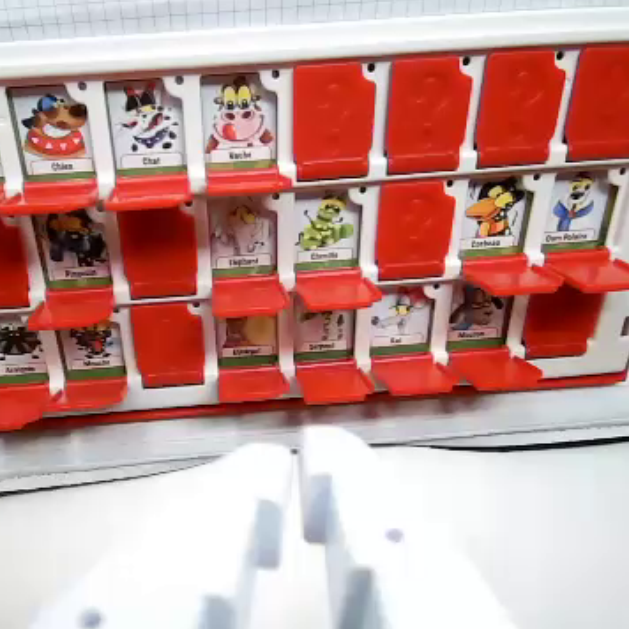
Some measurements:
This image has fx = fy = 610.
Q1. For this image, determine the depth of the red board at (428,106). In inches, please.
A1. 8.2 inches

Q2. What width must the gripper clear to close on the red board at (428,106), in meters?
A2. 0.026 meters

